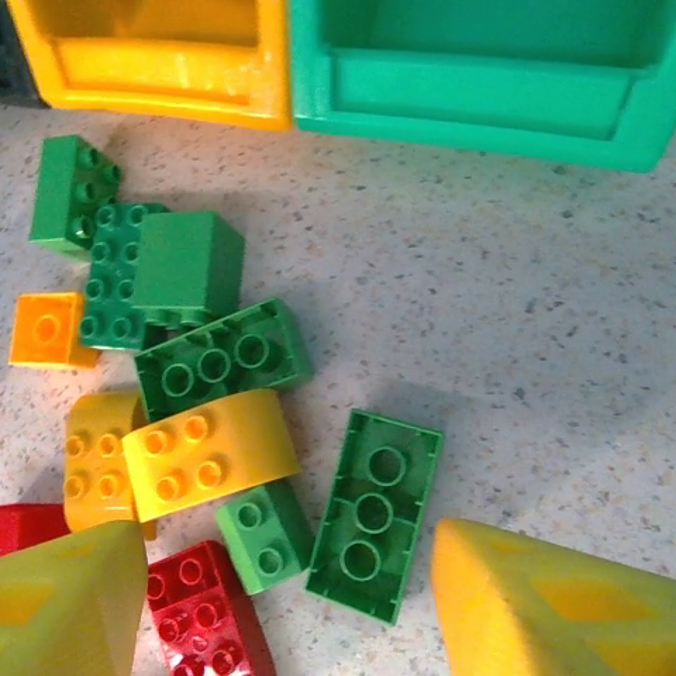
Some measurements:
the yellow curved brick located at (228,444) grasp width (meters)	0.031
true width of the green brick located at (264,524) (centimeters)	2.9
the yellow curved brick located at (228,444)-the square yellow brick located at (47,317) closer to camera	yellow curved brick
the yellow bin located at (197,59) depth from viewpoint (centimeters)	20.6
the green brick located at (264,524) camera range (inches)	7.4
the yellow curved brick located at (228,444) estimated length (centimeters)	5.8
